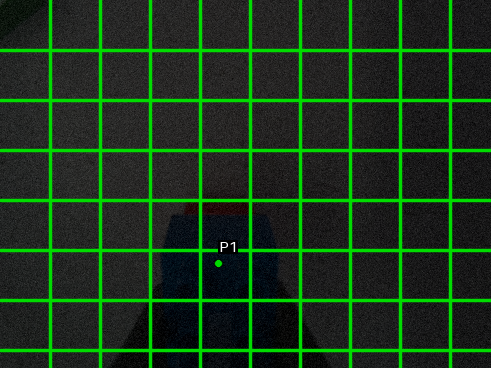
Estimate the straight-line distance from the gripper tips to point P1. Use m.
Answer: approx. 0.030 m
